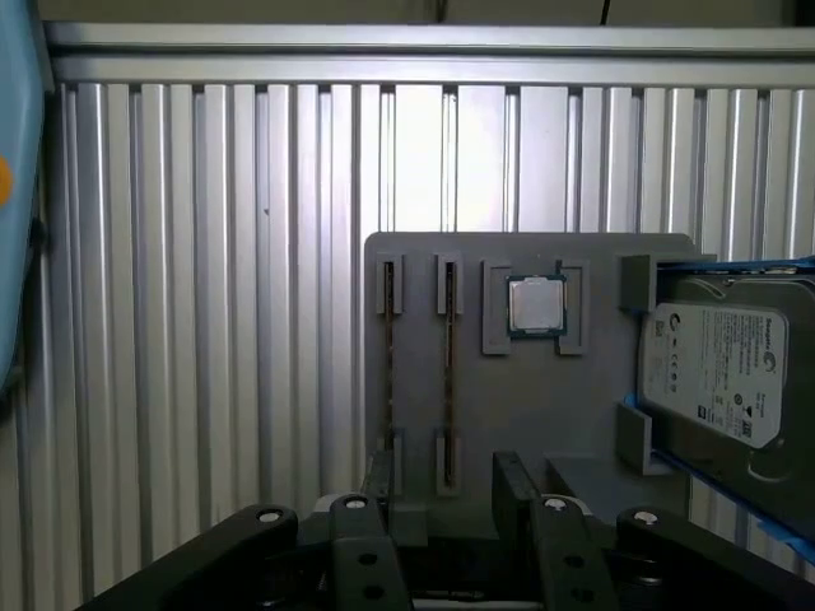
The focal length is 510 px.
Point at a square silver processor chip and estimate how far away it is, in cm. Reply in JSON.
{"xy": [536, 295], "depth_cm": 30.2}
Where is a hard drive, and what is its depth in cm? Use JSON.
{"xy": [726, 382], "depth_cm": 22.9}
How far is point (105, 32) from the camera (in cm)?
30.9
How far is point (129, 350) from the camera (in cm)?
32.3
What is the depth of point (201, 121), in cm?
31.7
